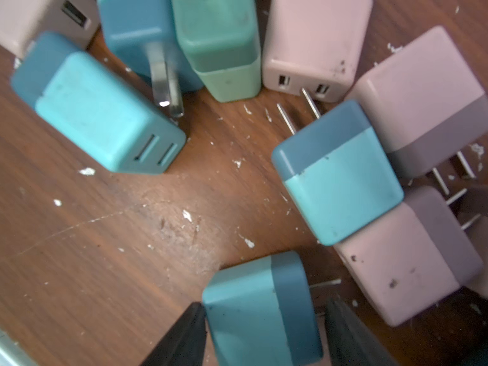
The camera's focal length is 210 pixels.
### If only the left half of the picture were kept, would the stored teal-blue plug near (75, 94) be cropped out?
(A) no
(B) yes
A

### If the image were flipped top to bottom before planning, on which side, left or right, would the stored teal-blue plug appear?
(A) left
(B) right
A

